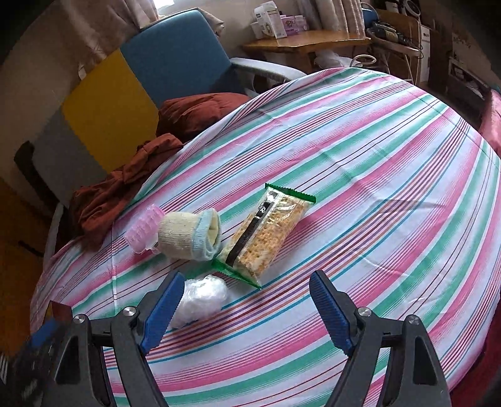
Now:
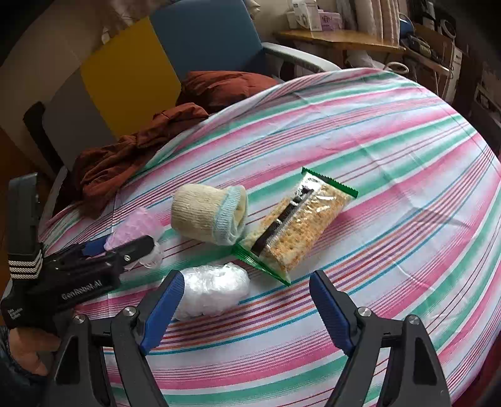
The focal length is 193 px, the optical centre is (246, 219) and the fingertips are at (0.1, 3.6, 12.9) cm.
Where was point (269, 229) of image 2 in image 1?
[238, 242]
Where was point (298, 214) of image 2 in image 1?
[261, 227]
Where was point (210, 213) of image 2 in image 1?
[188, 235]
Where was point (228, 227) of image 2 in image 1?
[204, 245]
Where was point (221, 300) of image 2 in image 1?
[204, 306]
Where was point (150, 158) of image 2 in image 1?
[136, 192]
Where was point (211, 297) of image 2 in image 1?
[195, 304]
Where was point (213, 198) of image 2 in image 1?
[189, 222]
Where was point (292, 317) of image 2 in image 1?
[268, 315]
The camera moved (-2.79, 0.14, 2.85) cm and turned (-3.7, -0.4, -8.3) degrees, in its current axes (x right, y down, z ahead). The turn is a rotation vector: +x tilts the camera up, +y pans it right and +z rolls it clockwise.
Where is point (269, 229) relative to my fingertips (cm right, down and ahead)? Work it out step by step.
In image 1: (238, 242)
Lens distortion: small
Corrected for the turn = (238, 242) rotated by (3.7, 0.4, 8.3) degrees = (237, 228)
Parallax in x = 237 - 269 = -32 px
Pixels from centre = 237 - 246 = -9 px
Depth = (focal length * move right - pixels from centre * move ahead) / parallax = (193 * (-2.79) - (-9) * 2.85) / (-32) = (-538.47 - (-25.65)) / (-32) = -512.82 / (-32) = 16.0 cm
Right of the camera = (x - centre x) * depth / focal length = (269 - 246) * 16.0 / 193 = 1.9 cm
Down from the camera = (y - centre y) * depth / focal length = (229 - 219) * 16.0 / 193 = 0.8 cm
Offset = (right, down, depth) - fingertips = (1.9, 0.8, 16.0) - (0.1, 3.6, 12.9) = (1.8, -2.8, 3.1) cm
Would closing now pinch that exact spot? no
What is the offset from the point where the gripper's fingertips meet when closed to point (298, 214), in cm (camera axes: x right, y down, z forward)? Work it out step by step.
In image 1: (261, 227)
Lens distortion: small
Corrected for the turn = (261, 227) rotated by (3.7, 0.4, 8.3) degrees = (262, 217)
Parallax in x = 262 - 298 = -36 px
Pixels from centre = 262 - 246 = 16 px
Depth = (focal length * move right - pixels from centre * move ahead) / parallax = (193 * (-2.79) - 16 * 2.85) / (-36) = (-538.47 - 45.6) / (-36) = -584.07 / (-36) = 16.2 cm
Right of the camera = (x - centre x) * depth / focal length = (298 - 246) * 16.2 / 193 = 4.4 cm
Down from the camera = (y - centre y) * depth / focal length = (214 - 219) * 16.2 / 193 = -0.4 cm
Offset = (right, down, depth) - fingertips = (4.4, -0.4, 16.2) - (0.1, 3.6, 12.9) = (4.3, -4.0, 3.3) cm
Would closing now pinch that exact spot? no
